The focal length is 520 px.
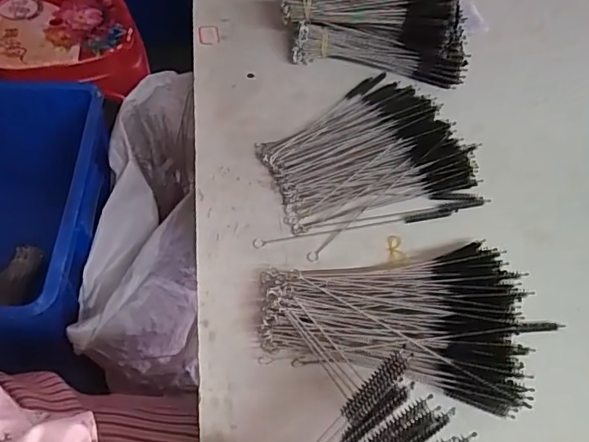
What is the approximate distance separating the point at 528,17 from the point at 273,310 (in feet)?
1.928

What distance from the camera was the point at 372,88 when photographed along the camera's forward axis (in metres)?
0.605

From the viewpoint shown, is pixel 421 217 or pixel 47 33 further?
pixel 47 33

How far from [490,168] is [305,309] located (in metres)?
0.255

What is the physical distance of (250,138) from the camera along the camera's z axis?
0.557m

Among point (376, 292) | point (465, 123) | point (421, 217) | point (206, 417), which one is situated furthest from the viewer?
point (465, 123)

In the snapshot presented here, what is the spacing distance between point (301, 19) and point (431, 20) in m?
0.150

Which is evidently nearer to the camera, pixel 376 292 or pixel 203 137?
pixel 376 292

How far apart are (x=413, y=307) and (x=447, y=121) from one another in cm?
22.6

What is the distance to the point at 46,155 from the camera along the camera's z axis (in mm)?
933

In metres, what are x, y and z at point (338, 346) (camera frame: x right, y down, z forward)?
(0.034, 0.095, 0.399)

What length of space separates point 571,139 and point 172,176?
0.585 m

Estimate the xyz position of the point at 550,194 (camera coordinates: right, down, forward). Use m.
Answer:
(0.264, -0.028, 0.543)

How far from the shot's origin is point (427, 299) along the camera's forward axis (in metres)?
0.425

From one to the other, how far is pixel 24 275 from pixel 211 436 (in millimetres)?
605

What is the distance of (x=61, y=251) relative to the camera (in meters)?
0.656

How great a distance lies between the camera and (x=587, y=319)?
45.2cm

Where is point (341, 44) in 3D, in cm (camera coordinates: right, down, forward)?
(5.5, -20.7, 61.9)

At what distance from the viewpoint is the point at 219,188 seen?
515 mm

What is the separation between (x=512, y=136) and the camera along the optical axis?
57.6 cm

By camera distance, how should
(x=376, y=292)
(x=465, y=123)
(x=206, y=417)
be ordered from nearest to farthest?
(x=206, y=417) → (x=376, y=292) → (x=465, y=123)

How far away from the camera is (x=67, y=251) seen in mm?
669

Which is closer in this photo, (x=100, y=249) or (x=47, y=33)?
(x=100, y=249)
